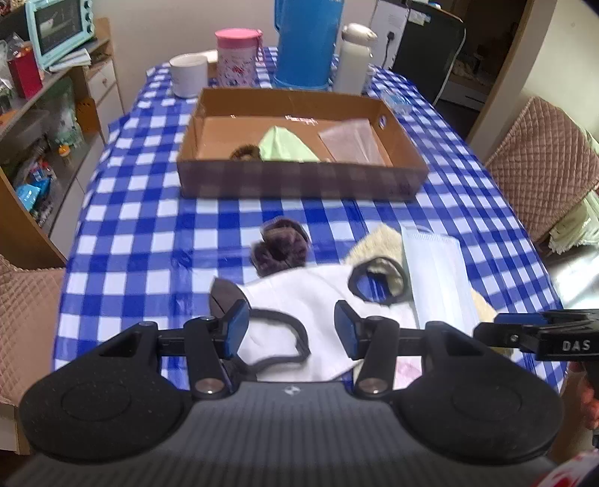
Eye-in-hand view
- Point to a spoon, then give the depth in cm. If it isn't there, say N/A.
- N/A
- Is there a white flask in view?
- Yes.
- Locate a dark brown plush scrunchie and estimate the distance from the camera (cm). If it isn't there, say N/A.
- (280,247), 29.1 cm
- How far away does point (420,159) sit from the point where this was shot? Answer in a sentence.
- Its depth is about 36.9 cm.
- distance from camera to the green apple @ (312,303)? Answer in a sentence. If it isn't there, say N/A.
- N/A
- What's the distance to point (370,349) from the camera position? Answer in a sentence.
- That's 7.9 cm.
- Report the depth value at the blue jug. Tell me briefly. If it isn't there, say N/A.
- 46.3 cm from the camera.
